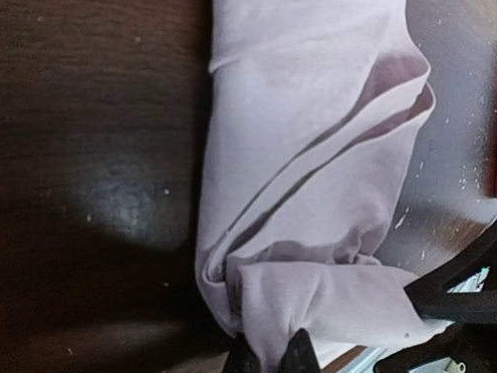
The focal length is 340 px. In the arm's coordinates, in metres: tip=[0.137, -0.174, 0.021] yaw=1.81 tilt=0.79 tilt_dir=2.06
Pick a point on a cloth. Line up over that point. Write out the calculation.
Cloth: at (325, 100)
Going straight down, the gripper lands at: (237, 318)
Offset right in the image: about 0.029 m
Offset up in the image: about 0.070 m
Image right, in the arm's axes = (cos(yaw), sin(yaw)) = (cos(1.81), sin(1.81)) = (-0.237, 0.972)
Image up, in the arm's axes = (-sin(yaw), cos(yaw)) = (-0.972, -0.237)
Move = offset right * image right + offset up * image up = 0.029 * (-0.237, 0.972) + 0.070 * (-0.972, -0.237) = (-0.075, 0.012) m
Target = tip + move = (0.137, -0.174) + (-0.075, 0.012) = (0.062, -0.162) m
Distance to move = sqrt((-0.075)^2 + 0.012^2) = 0.076 m
Already lined up (within 0.02 m)? 0.076 >= 0.02, so no
